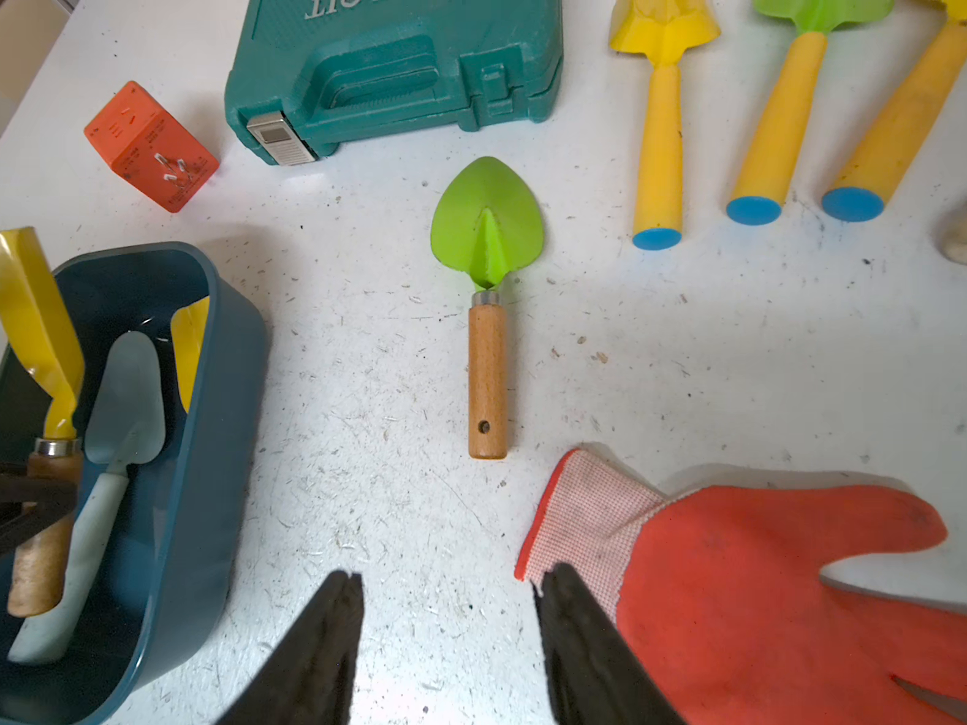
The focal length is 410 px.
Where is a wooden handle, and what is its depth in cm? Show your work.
Position in the image: (487, 315)
Edges: (488, 291), (488, 458)
Apparent size = 458 - 291 = 167 px
Physical size ~ 8.7 cm
Distance from the camera = focal length * physical size / apparent size = 410 * 8.7 / 167 = 21.4 cm
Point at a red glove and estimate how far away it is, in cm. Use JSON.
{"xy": [769, 652], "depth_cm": 17.0}
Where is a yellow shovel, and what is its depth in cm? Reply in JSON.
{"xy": [29, 304], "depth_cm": 20.2}
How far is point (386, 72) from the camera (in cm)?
29.4
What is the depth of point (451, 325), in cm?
26.5
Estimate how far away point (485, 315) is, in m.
0.229
